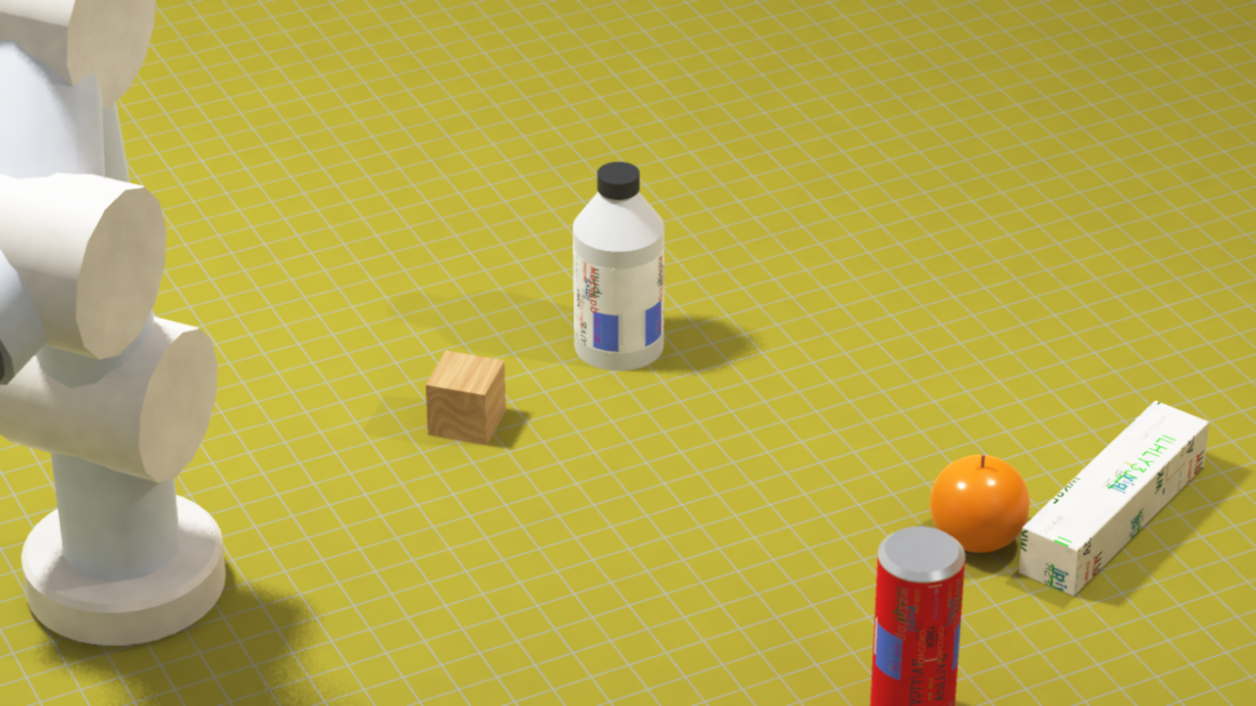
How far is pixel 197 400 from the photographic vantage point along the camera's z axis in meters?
2.20

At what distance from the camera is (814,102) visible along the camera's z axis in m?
2.79

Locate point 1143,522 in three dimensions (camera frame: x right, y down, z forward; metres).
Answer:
(0.347, 0.114, 2.330)

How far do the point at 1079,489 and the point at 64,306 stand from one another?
74.0 cm

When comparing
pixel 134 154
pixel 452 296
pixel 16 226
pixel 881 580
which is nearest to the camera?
pixel 16 226

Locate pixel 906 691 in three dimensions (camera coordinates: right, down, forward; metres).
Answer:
(0.171, 0.209, 2.130)

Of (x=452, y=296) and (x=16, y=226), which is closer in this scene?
(x=16, y=226)

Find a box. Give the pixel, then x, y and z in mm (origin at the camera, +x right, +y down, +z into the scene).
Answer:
(1113, 498), at (322, 97, 2295)

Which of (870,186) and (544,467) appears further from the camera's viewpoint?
(870,186)

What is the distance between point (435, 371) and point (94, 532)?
304 mm

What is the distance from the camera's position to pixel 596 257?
2.43 metres

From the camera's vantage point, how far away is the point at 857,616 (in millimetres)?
2257

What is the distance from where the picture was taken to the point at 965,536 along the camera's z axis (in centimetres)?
228.2

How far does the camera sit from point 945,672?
2.13 meters

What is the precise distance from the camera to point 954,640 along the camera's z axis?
2.12m

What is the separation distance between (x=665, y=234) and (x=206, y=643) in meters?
0.57

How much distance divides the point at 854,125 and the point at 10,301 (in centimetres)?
101.7

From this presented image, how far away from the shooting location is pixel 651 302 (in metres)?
2.46
